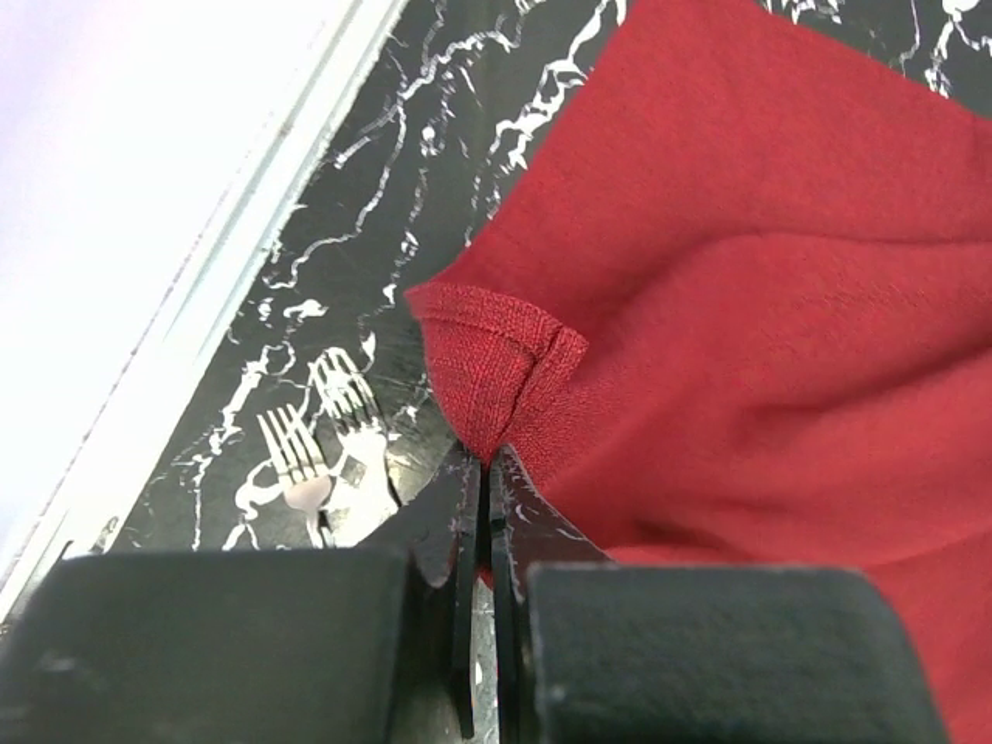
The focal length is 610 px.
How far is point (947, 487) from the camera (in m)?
0.349
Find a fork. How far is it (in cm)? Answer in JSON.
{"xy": [295, 450], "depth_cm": 33.8}
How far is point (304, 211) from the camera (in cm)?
36.2
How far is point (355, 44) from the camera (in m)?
0.381
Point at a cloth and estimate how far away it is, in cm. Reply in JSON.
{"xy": [718, 318], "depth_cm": 34.0}
